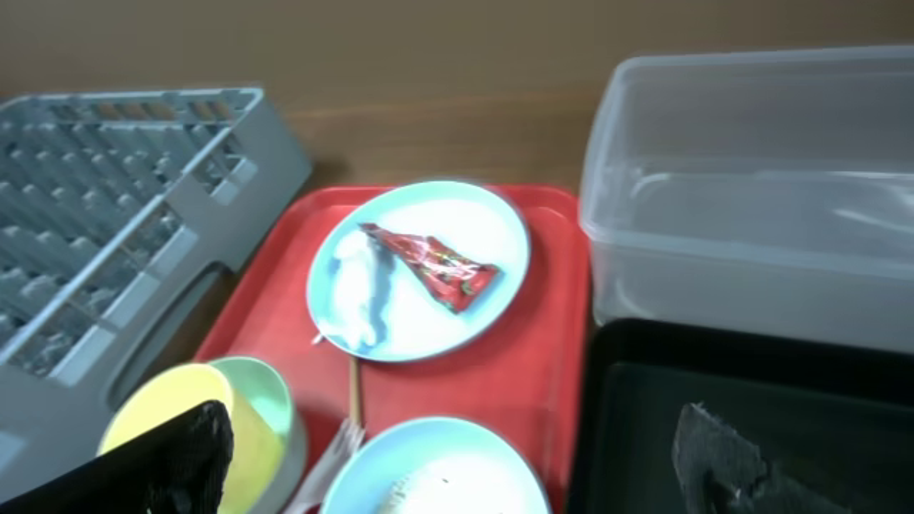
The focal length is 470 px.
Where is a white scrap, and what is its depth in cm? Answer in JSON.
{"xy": [357, 291], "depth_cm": 38.7}
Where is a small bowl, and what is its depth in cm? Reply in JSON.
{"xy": [450, 464], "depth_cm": 27.7}
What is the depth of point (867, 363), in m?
0.24
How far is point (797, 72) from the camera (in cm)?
30.3
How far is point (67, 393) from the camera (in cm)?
33.1
